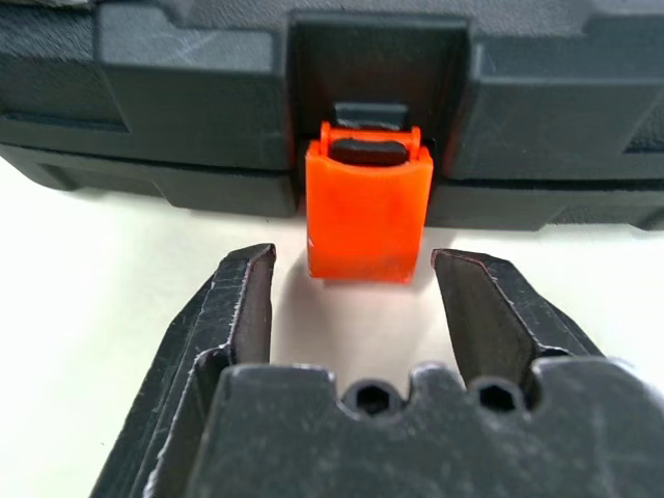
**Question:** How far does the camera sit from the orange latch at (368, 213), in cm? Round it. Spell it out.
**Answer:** nine centimetres

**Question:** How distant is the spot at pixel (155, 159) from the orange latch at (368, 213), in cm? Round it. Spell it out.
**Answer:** five centimetres

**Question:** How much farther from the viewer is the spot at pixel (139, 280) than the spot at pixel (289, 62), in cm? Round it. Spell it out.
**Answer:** four centimetres

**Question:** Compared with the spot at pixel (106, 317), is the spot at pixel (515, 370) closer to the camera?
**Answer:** yes

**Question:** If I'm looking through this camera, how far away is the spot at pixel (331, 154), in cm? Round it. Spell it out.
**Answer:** nine centimetres

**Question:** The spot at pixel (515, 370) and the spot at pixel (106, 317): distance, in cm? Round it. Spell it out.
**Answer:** eleven centimetres

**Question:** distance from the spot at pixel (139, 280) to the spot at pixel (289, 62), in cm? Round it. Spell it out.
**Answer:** eight centimetres

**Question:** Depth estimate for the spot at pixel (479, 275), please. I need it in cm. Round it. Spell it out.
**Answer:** nine centimetres

